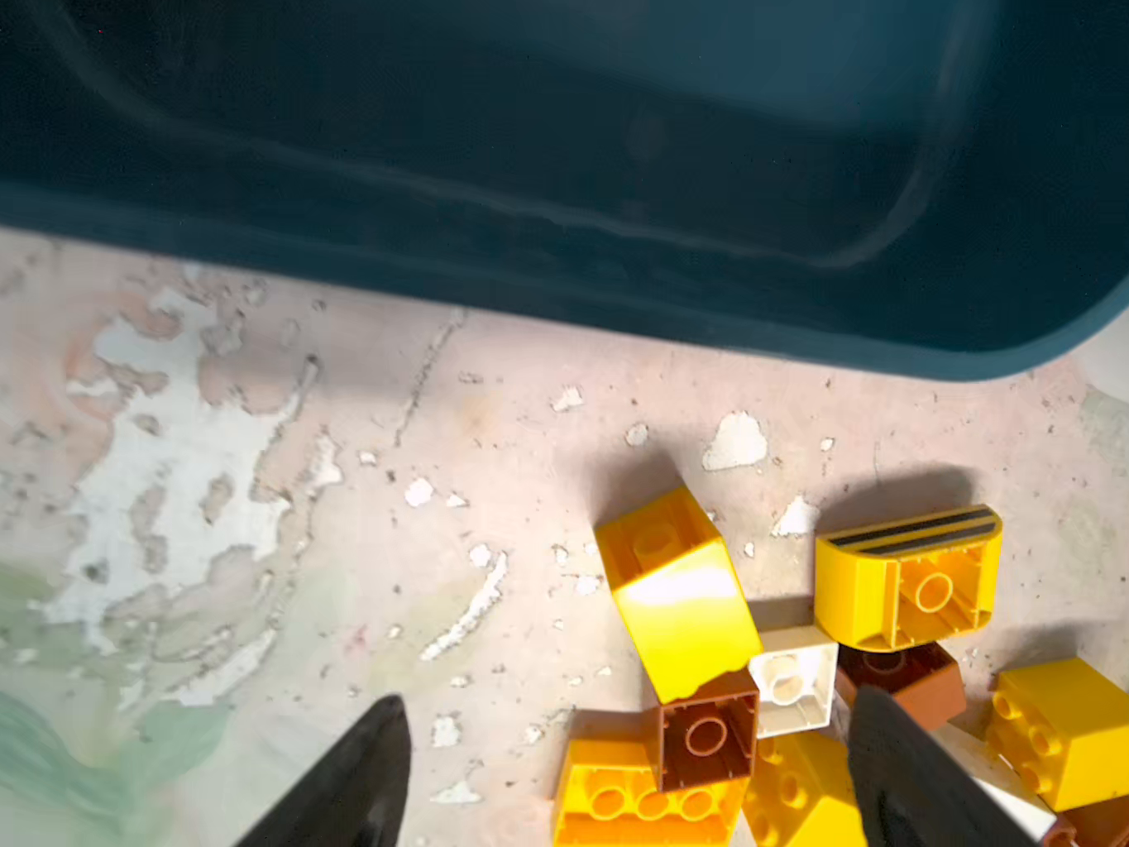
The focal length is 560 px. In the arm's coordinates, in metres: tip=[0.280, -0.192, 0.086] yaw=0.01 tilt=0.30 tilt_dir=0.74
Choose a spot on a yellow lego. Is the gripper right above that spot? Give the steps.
Yellow lego: at (905, 576)
Where the gripper would land: (564, 502)
Gap right in the picture ≈ 0.109 m
Gap up in the picture ≈ -0.028 m
Picture right, in the arm's axes = (cos(yaw), sin(yaw)) = (cos(0.01), sin(0.01)) = (1.000, 0.010)
Picture up, in the arm's axes = (-sin(yaw), cos(yaw)) = (-0.010, 1.000)
Move = gap right * picture right + gap up * picture up = 0.109 * (1.000, 0.010) + (-0.028) * (-0.010, 1.000) = (0.109, -0.027) m
New position = tip + move = (0.280, -0.192) + (0.109, -0.027) = (0.389, -0.219) m
Distance to move = sqrt(0.109^2 + (-0.027)^2) = 0.112 m
Lined up (within 0.02 m)? 0.112 >= 0.02, so no
